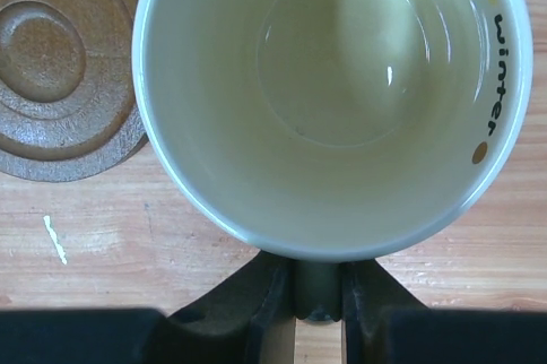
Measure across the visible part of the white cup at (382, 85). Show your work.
Physical span ~ 7.8 cm
Endpoints: (136, 85), (530, 85)
Span in the image = 530 - 136 = 394 px
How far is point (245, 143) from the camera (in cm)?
12.3
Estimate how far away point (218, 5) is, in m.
0.107
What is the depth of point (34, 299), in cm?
22.3
